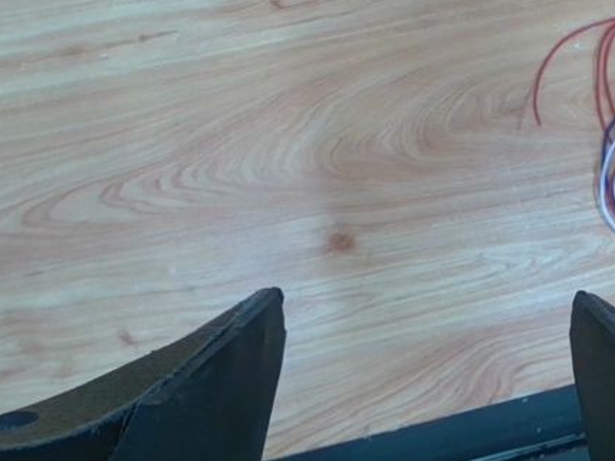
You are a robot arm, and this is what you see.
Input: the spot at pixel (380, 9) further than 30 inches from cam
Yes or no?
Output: No.
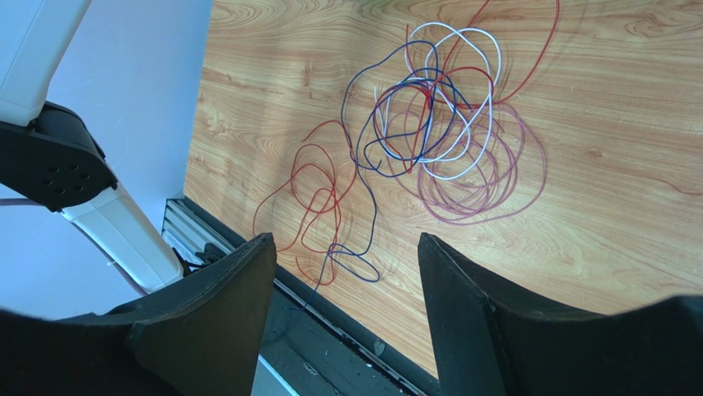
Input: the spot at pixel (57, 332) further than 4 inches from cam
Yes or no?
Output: No.
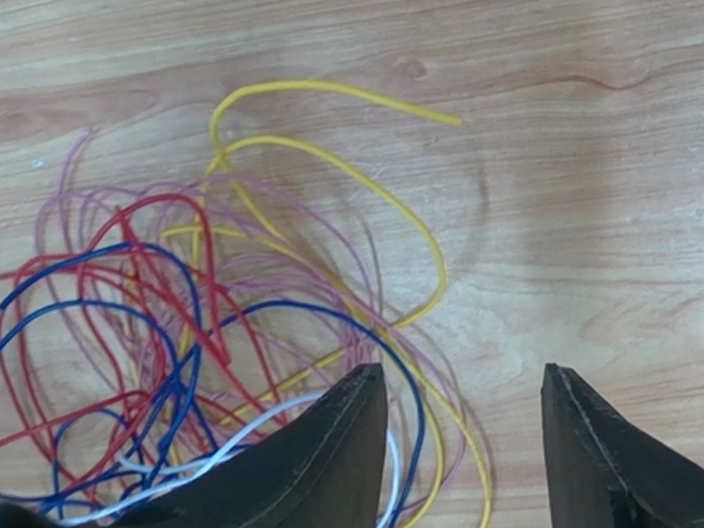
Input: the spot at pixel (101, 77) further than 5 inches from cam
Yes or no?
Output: Yes.
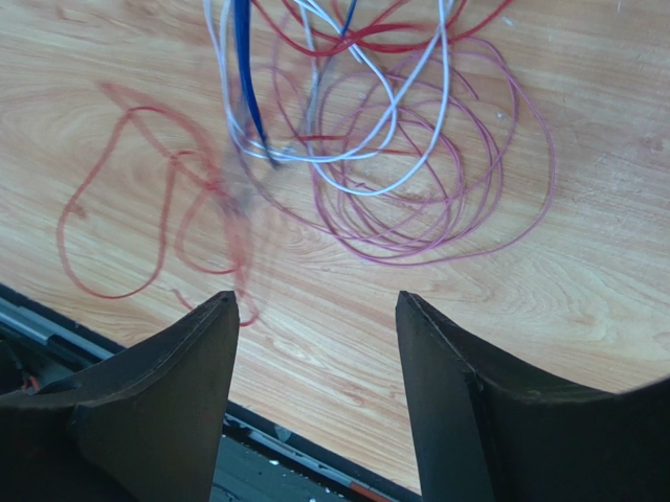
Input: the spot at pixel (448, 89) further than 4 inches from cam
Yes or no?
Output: Yes.
